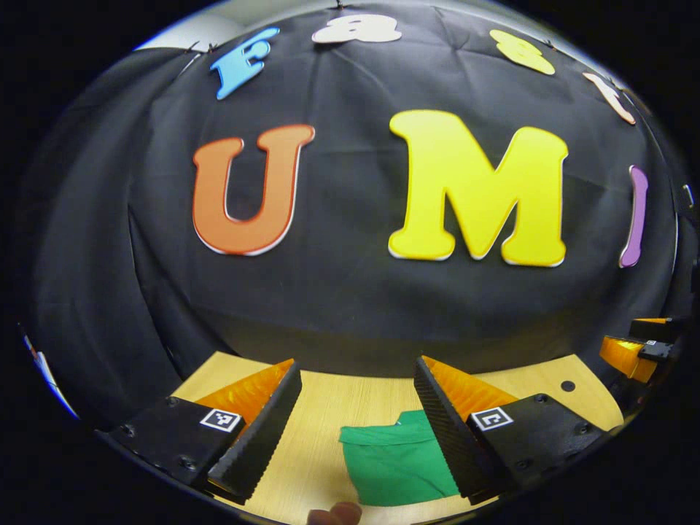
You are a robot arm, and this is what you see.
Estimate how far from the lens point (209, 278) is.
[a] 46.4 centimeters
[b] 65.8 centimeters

[a] 46.4 centimeters

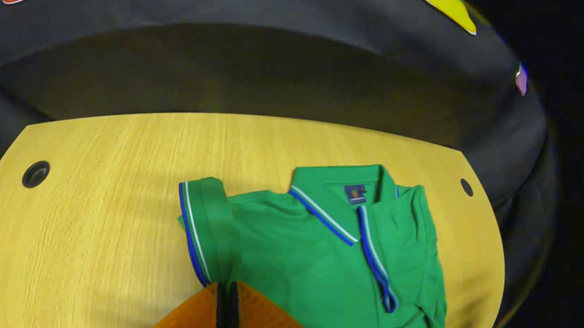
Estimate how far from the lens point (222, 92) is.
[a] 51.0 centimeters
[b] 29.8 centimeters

[b] 29.8 centimeters

